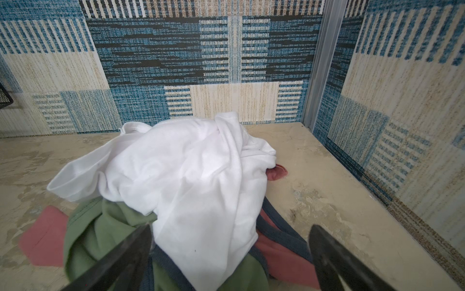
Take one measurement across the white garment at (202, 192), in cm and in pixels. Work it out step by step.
Actual span ≈ 19.7 cm
Endpoints: (119, 136), (255, 227)
Span in the image = √((255 − 119)² + (227 − 136)²) = 164 px
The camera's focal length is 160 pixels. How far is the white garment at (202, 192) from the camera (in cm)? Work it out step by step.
Distance = focal length × actual span ÷ span in the image = 160 × 19.7 ÷ 164 = 19.2 cm
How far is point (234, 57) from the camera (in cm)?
43.0
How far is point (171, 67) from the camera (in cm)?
42.9
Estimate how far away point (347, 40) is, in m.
0.364
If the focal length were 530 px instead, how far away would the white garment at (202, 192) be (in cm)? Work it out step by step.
Distance = focal length × actual span ÷ span in the image = 530 × 19.7 ÷ 164 = 63.7 cm
